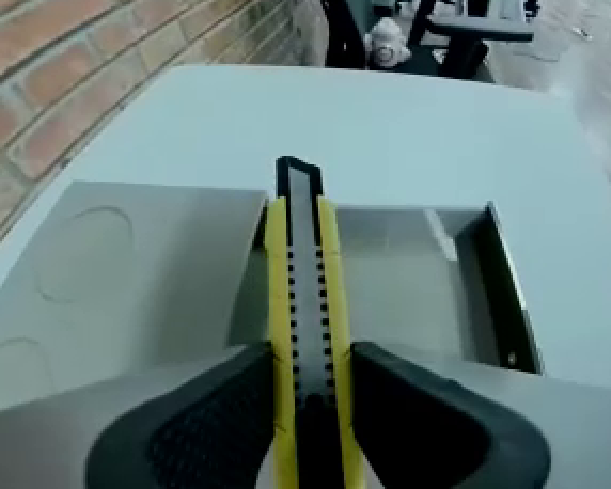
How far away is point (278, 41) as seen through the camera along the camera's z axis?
2.617ft

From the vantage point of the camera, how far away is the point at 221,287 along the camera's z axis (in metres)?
0.177

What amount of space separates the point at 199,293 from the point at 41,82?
31.4cm

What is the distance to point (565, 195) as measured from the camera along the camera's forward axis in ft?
0.794

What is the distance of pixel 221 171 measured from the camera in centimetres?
29.5

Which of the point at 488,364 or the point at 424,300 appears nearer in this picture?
the point at 488,364

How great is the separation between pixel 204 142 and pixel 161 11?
0.272m

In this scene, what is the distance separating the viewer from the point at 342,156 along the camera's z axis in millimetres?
292

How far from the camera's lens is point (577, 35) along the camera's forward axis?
2075mm

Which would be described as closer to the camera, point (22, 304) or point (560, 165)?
point (22, 304)

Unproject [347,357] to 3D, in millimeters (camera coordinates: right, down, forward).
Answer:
(14, 40, 111)

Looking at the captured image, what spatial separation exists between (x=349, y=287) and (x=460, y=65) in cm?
65.9

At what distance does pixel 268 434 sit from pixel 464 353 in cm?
13.5

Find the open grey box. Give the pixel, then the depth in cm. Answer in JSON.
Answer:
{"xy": [456, 282], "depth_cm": 21.4}

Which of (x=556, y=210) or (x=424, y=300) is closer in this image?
(x=424, y=300)

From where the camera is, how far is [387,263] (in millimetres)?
227

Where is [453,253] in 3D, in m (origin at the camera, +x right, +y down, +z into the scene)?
(0.108, 0.008, 0.226)

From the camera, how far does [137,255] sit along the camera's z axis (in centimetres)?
19.2
